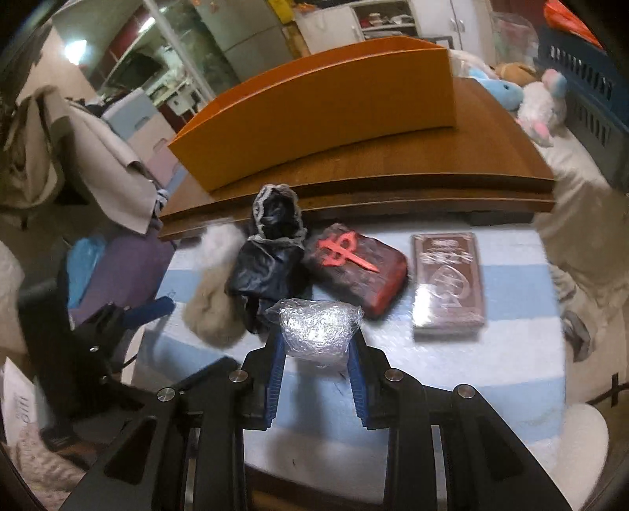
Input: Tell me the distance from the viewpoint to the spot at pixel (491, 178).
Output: about 11.4cm
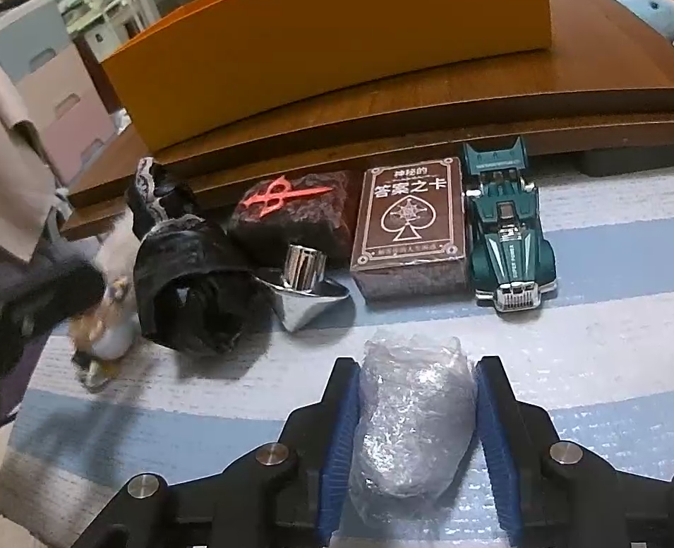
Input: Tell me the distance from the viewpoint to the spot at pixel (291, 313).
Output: about 15.6cm
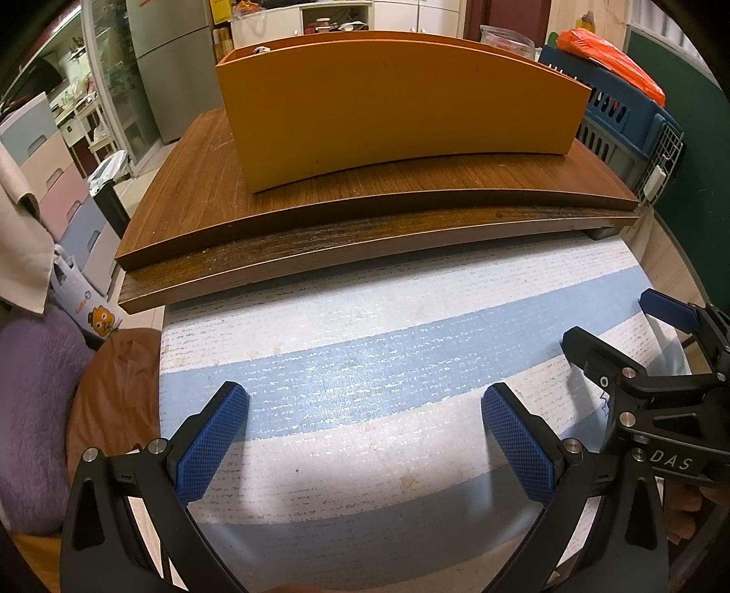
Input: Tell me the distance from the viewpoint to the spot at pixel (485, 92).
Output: about 10.4cm
